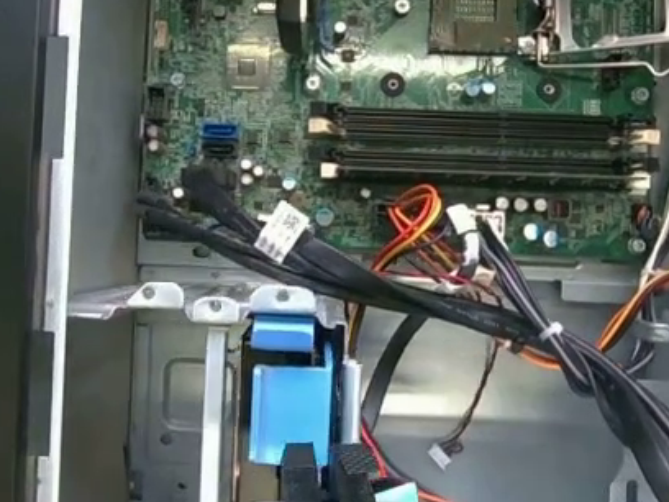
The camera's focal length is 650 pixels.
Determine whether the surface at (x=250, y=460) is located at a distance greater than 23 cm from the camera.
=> nope
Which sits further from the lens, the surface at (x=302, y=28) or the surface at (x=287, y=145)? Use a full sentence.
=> When the surface at (x=287, y=145) and the surface at (x=302, y=28) are compared by camera distance, the farther is the surface at (x=287, y=145).
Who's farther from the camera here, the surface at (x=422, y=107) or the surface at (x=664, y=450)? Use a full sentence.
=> Measured from the camera, the farther of the surface at (x=422, y=107) and the surface at (x=664, y=450) is the surface at (x=422, y=107).
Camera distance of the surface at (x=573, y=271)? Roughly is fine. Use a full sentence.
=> Measured from the camera, the surface at (x=573, y=271) is 33 cm away.
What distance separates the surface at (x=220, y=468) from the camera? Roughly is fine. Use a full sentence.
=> The surface at (x=220, y=468) sits 18 cm from the camera.
